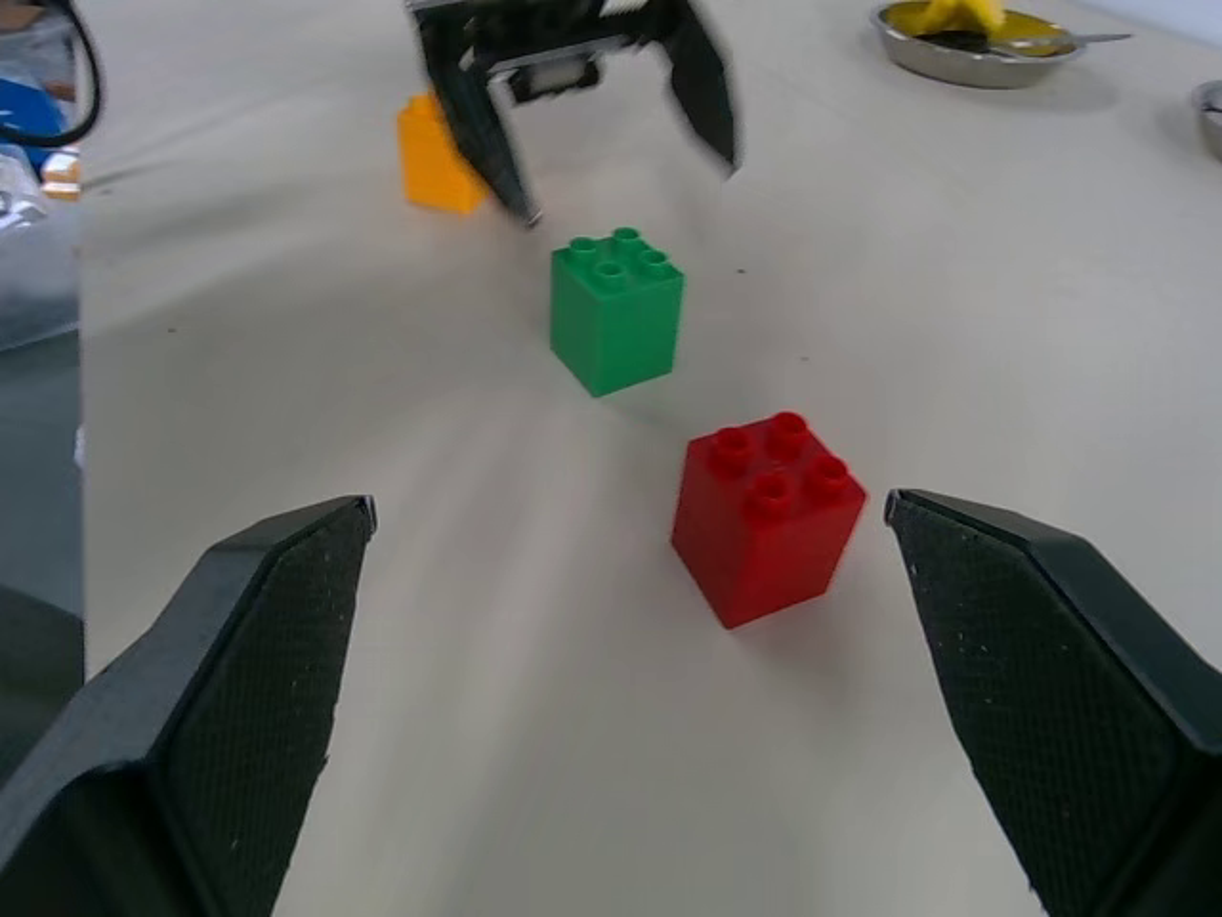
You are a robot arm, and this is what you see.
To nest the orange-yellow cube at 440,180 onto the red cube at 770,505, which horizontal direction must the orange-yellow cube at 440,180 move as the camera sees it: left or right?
Right

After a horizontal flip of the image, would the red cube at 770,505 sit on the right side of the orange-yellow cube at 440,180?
No

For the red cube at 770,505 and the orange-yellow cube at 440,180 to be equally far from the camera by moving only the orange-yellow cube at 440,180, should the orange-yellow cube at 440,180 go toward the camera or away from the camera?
Toward the camera

